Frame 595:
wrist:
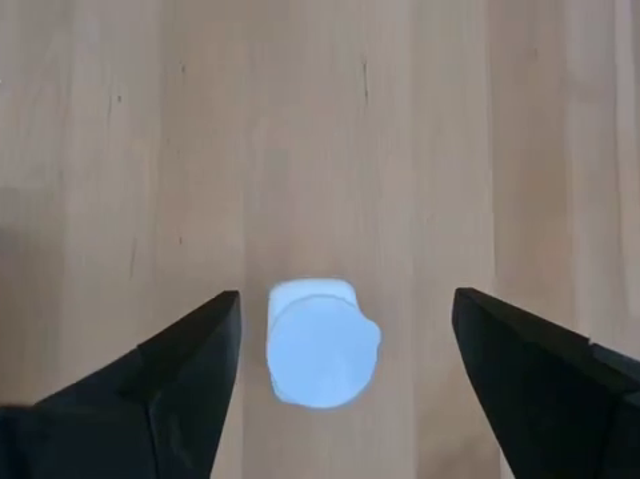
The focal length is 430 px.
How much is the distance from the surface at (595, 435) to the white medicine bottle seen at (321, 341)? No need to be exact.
10 cm
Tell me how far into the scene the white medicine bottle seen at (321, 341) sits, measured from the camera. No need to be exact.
15 cm
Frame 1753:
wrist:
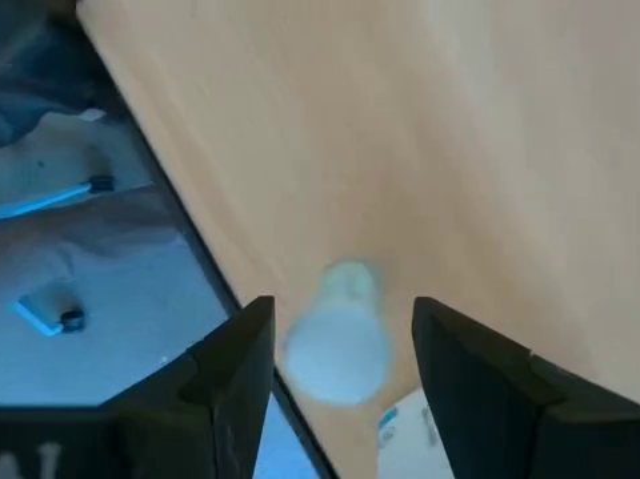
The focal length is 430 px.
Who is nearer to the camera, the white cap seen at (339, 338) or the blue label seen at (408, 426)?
the white cap
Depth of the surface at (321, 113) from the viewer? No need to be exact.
16 cm
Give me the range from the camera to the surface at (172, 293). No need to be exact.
104 cm
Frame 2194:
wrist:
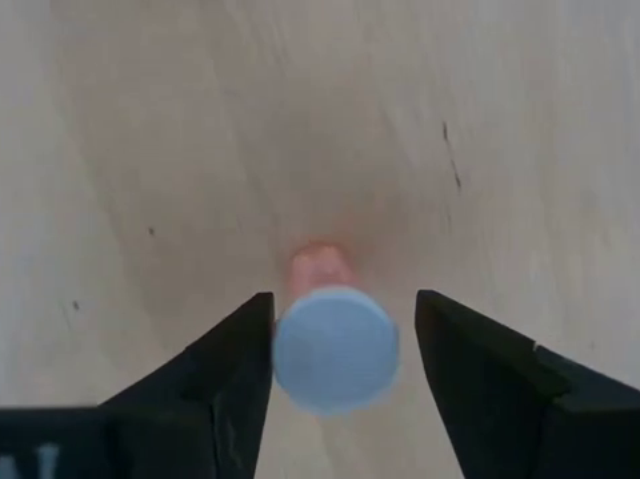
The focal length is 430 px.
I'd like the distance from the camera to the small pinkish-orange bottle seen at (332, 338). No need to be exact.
9 cm
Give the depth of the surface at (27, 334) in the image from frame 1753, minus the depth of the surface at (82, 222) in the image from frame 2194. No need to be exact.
97 cm
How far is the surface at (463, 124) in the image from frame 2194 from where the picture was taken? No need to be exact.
14 cm
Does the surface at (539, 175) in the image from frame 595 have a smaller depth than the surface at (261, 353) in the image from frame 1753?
no
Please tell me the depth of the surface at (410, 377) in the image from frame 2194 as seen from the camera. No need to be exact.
16 cm
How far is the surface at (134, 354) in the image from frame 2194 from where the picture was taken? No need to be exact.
15 cm
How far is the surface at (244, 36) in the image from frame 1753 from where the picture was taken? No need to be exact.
16 cm
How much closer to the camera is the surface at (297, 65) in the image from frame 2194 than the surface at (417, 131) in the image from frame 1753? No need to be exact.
2 cm
